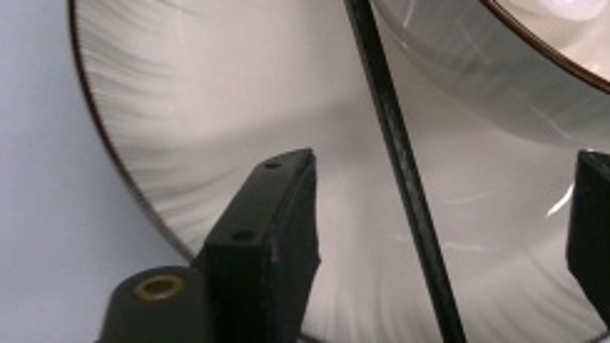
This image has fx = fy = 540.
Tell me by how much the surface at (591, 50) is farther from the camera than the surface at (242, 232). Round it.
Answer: 7 cm.
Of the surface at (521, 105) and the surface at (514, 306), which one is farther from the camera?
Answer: The surface at (514, 306).
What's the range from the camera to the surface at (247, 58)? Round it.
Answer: 16 cm.
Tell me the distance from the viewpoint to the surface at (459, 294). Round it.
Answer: 14 cm.
